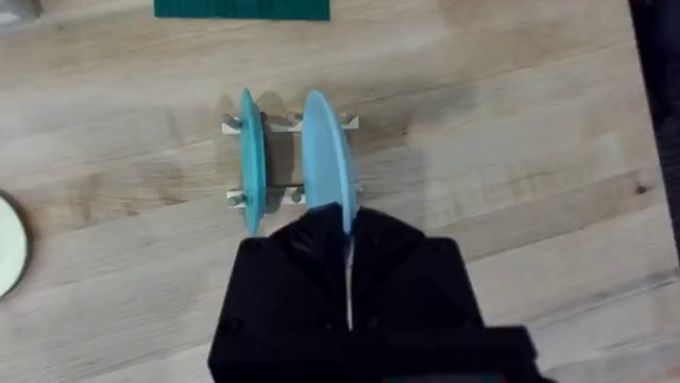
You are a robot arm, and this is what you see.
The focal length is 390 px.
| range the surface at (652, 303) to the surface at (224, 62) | 53.0 centimetres |
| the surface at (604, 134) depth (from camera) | 42.3 centimetres |
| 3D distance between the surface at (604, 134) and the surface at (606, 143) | 1.0 centimetres |
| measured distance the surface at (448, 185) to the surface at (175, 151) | 26.9 centimetres |
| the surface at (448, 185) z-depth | 40.0 centimetres |
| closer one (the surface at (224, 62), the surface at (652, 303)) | the surface at (224, 62) |
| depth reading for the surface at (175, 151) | 36.2 centimetres |
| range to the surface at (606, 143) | 42.4 centimetres |
